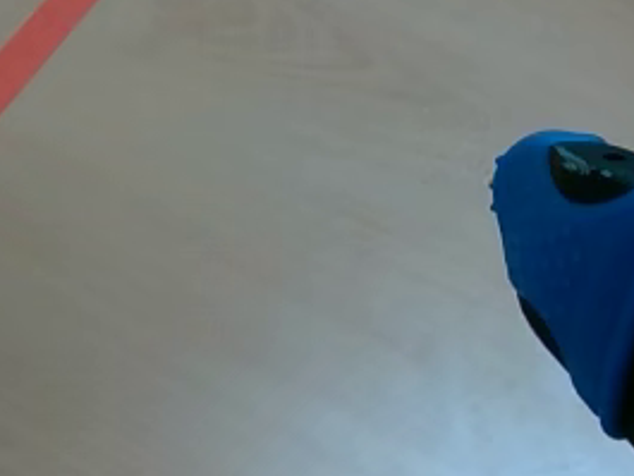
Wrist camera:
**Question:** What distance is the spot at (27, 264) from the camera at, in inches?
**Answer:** The depth is 12.7 inches.

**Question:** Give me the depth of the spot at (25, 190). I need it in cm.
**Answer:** I'd estimate 33.7 centimetres.

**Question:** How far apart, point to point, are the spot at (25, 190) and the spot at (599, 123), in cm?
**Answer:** Around 23.2 centimetres.

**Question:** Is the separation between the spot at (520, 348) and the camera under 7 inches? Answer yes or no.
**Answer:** No

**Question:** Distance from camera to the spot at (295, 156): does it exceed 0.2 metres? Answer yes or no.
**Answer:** Yes

